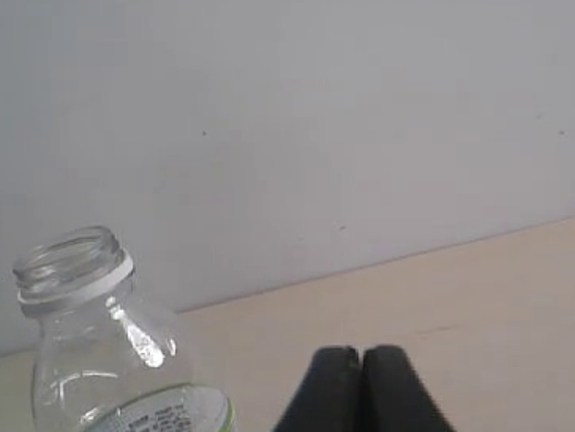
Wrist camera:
Operator: how about the point at <112, 377>, is it farther than 180 mm from the camera
Reply YES or NO.
Robot: YES.
Operator: What distance is the point at <438, 72> from the camera at? Roughly is fine.
Robot: 648 mm.
Operator: Looking at this photo, what's the depth of the point at <108, 397>? Roughly is fine.
Robot: 291 mm.
Operator: In the actual world, the point at <438, 72> is how far from the point at <490, 231>? Roughly is fine.
Robot: 162 mm.
